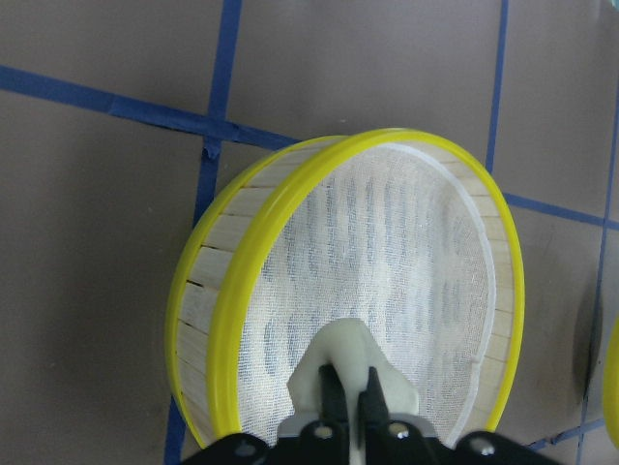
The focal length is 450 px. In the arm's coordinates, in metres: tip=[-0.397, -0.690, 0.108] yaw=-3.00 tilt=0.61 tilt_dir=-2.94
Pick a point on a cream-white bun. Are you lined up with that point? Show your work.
Cream-white bun: pixel (344, 358)
Spot straight below the gripper: (247, 340)
Gap right in the picture ≈ -0.005 m, ignoring height (the point only appears right of the landing spot because of the viewpoint)
Gap up in the picture ≈ 0.016 m, ignoring height (the point only appears below the landing spot because of the viewpoint)
Picture right, in the arm's axes = (cos(yaw), sin(yaw)) = (cos(-3.00), sin(-3.00)) = (-0.990, -0.141)
Picture up, in the arm's axes = (-sin(yaw), cos(yaw)) = (0.141, -0.990)
Move = gap right × picture right + gap up × picture up = -0.005 × (-0.990, -0.141) + 0.016 × (0.141, -0.990) = (0.007, -0.015) m
Target = tip + move = (-0.397, -0.690) + (0.007, -0.015) = (-0.390, -0.705) m
Length of the move = √(0.007² + (-0.015)²) = 0.017 m
Lined up (within 0.02 m)? 0.017 < 0.02, so yes
